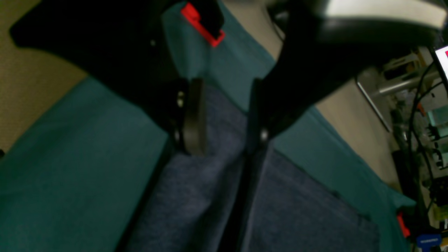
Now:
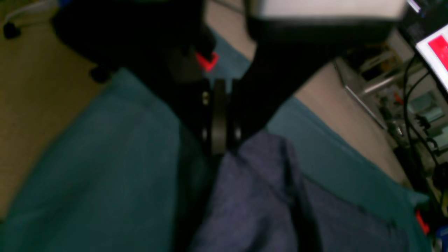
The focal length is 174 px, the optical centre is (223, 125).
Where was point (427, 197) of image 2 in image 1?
[414, 202]
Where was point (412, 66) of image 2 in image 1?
[430, 73]
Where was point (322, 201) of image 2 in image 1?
[293, 174]
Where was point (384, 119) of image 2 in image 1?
[393, 122]
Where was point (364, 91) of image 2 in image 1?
[379, 90]
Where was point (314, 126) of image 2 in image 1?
[308, 115]
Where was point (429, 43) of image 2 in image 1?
[446, 52]
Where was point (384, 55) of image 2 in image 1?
[410, 57]
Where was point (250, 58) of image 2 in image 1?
[259, 41]
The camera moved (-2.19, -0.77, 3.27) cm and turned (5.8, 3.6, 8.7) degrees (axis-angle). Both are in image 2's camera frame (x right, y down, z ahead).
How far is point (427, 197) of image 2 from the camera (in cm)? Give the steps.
Same point in image 1: (414, 202)
Lens distortion: too large to triangulate
Depth by eye ≈ 42.2 cm
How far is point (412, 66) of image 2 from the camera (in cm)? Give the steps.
Same point in image 1: (430, 73)
Lens distortion: too large to triangulate
Depth by eye ≈ 59.0 cm
